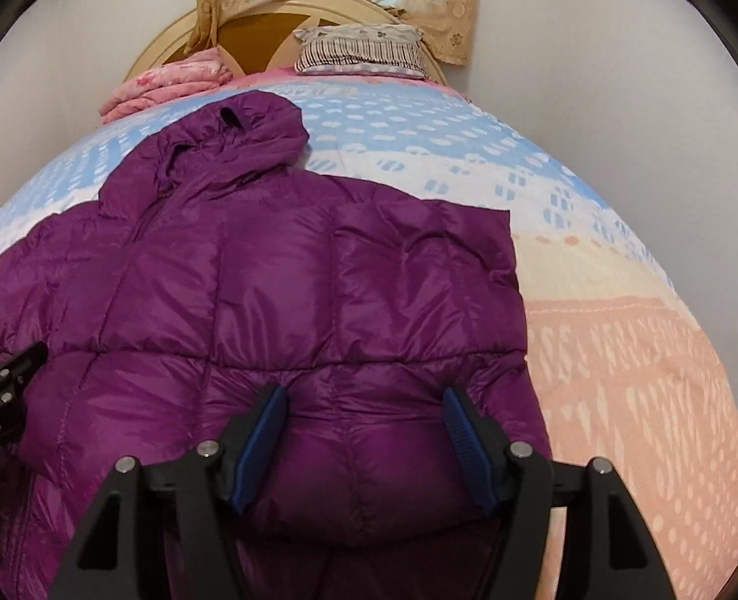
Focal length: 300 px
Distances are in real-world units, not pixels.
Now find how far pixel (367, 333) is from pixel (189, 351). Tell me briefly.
Straight line: 2.9 inches.
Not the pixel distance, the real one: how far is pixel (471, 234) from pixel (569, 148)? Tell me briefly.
Roughly 63.5 inches.
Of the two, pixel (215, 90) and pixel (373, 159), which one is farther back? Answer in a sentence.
My answer is pixel (215, 90).
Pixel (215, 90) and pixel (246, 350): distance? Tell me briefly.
Somewhere around 46.2 inches.
